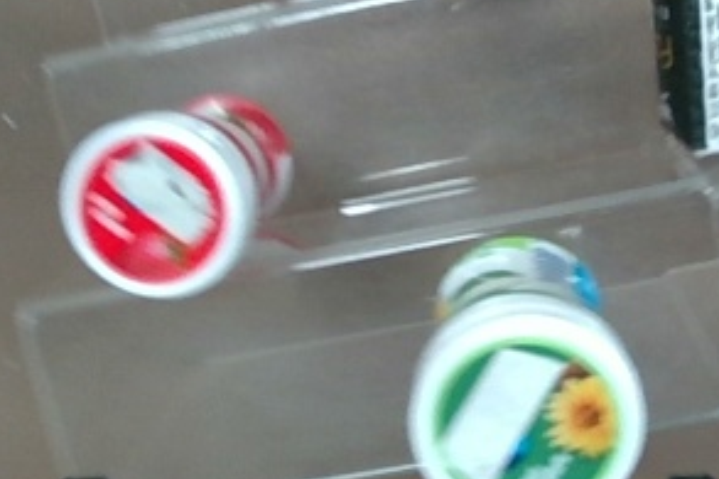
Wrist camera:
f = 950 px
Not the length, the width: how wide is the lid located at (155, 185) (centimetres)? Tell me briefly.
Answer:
The span of the lid located at (155, 185) from edge to edge is 5.8 cm.
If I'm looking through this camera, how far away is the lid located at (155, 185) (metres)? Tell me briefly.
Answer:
The lid located at (155, 185) sits 0.279 m from the camera.
